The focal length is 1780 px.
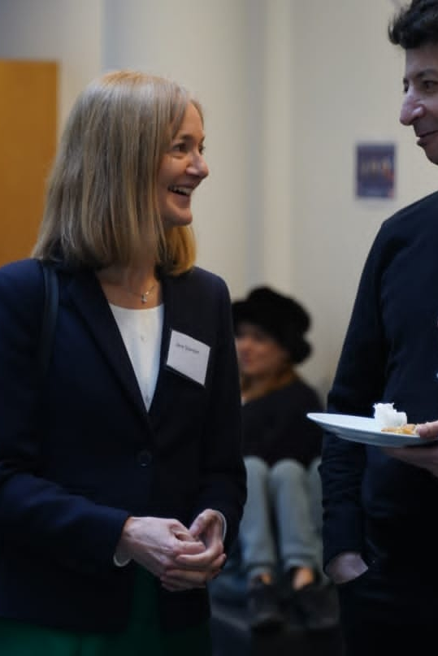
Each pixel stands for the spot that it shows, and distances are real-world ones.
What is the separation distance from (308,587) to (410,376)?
8.20 feet

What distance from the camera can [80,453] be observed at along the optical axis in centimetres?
267

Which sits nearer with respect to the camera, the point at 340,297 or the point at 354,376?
the point at 354,376

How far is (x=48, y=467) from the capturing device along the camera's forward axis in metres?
2.67

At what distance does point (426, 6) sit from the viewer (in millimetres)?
2665

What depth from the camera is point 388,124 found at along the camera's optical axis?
5.81 metres

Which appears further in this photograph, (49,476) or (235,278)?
(235,278)

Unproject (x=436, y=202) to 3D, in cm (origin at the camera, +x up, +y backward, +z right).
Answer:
(20, -277, 34)

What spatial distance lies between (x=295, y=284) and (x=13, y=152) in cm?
193

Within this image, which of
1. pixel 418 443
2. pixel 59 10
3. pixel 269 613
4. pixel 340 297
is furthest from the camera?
pixel 59 10

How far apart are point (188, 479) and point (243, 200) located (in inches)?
141

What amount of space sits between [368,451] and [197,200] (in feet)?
11.1

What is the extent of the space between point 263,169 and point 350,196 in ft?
1.90

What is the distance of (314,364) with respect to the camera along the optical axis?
6.24 meters

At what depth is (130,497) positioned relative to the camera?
267 centimetres

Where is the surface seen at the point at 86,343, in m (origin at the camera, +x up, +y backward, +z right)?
(-0.02, -2.67, -0.20)

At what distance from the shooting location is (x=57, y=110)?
803cm

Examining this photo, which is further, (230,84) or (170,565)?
(230,84)

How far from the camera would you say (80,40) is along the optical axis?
7.95m

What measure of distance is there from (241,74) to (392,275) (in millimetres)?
3565

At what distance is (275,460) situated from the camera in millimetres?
5572

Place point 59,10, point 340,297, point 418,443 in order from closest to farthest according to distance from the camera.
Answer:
point 418,443, point 340,297, point 59,10

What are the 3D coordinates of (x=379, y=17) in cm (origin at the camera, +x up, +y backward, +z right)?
(102, -584, 53)
